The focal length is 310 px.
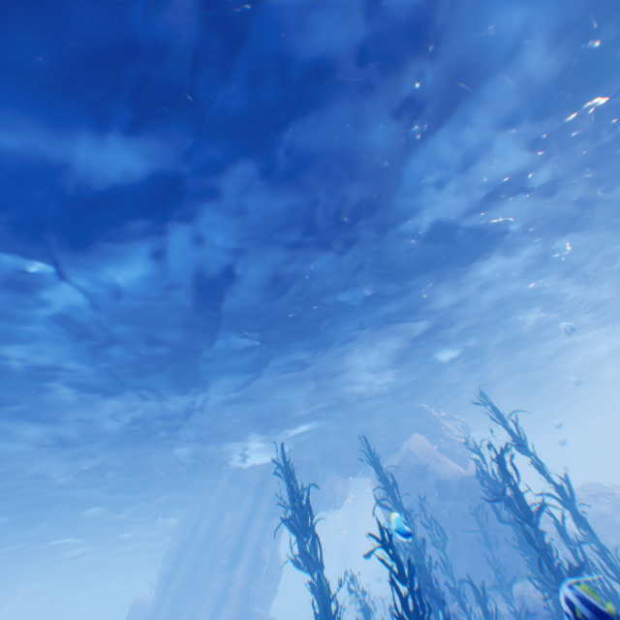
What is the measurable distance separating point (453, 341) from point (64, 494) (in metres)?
23.1

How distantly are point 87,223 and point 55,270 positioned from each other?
1.72 metres

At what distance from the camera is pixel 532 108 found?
795 centimetres

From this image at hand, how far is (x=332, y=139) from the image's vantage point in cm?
720

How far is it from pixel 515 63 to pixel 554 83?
1464mm

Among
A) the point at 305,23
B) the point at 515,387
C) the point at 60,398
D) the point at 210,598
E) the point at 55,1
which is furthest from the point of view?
the point at 515,387

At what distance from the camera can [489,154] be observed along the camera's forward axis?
28.2 feet

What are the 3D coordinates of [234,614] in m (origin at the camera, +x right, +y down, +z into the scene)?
(-4.81, 19.50, 19.84)

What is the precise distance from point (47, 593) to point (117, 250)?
166ft

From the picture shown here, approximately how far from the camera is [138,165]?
652 centimetres

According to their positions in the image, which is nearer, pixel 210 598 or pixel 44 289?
pixel 44 289

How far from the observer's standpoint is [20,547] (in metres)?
21.9

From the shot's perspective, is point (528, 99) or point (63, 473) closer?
point (528, 99)

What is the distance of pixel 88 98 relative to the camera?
555 cm

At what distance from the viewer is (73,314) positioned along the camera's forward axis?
347 inches

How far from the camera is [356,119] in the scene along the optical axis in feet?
23.0

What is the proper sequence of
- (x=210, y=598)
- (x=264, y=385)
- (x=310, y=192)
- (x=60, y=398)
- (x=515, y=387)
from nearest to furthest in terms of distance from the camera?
(x=310, y=192) → (x=60, y=398) → (x=264, y=385) → (x=210, y=598) → (x=515, y=387)

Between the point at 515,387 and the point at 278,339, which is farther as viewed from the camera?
the point at 515,387

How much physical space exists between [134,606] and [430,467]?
84.8 ft

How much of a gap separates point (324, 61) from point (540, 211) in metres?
9.20

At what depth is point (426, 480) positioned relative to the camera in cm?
1591

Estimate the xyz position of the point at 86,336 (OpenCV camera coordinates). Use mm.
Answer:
(-6865, 819, 9531)

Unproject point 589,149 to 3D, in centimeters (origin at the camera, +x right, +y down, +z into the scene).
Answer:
(847, -486, 940)
